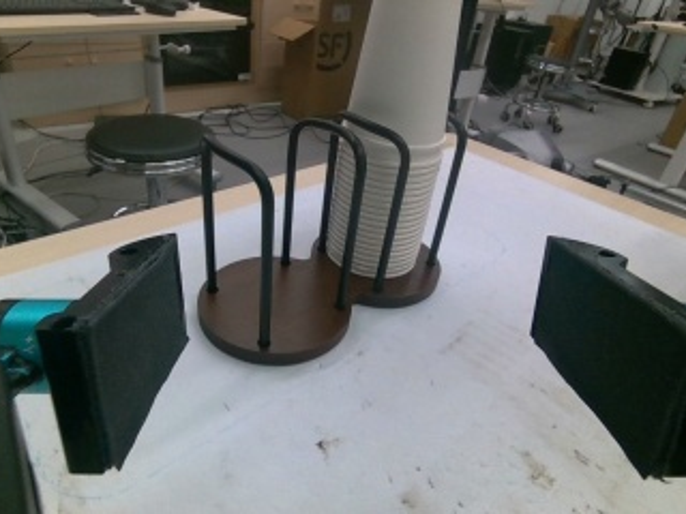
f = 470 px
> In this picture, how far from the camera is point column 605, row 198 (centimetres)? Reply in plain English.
Point column 605, row 198 has a depth from the camera of 62.3 cm.
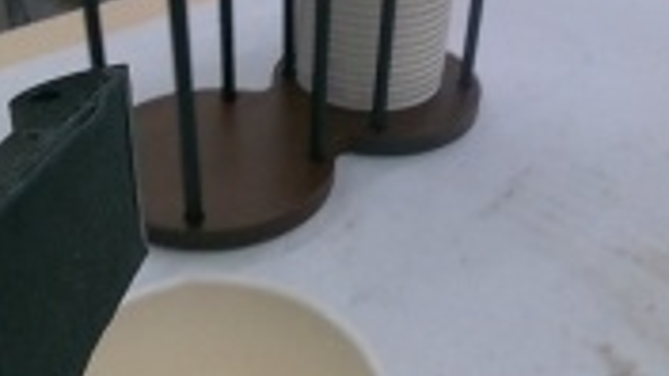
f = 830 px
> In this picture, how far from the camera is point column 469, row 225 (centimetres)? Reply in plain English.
Point column 469, row 225 has a depth from the camera of 35.3 cm.
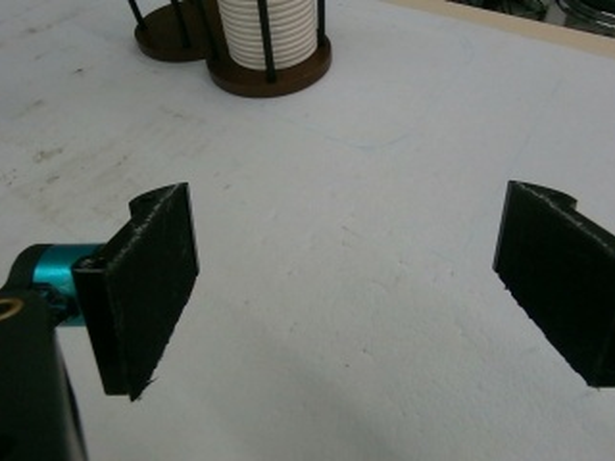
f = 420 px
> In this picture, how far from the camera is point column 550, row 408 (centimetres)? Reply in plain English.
Point column 550, row 408 has a depth from the camera of 17.8 cm.
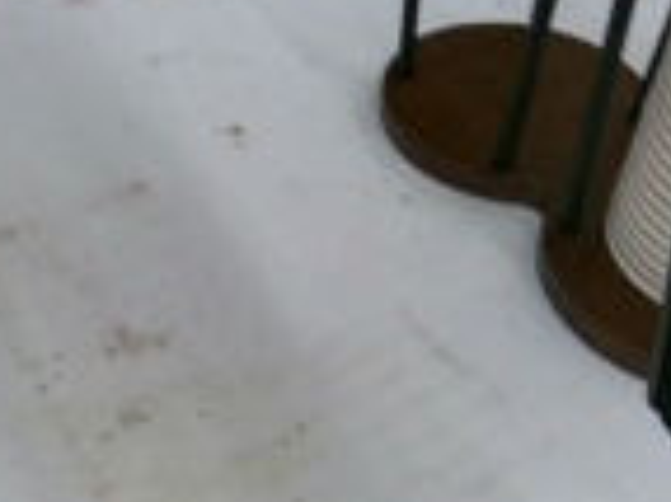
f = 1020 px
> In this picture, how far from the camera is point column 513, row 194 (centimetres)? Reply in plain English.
Point column 513, row 194 has a depth from the camera of 38.5 cm.
